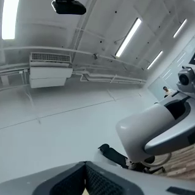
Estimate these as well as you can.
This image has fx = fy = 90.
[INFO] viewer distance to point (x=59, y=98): 2.15 m
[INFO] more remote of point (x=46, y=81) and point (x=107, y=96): point (x=107, y=96)
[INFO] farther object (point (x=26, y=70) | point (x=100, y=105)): point (x=100, y=105)
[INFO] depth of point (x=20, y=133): 1.18 m
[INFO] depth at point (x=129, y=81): 4.20 m
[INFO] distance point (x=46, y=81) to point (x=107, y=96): 1.95 m
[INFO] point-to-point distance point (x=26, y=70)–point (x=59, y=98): 0.99 m
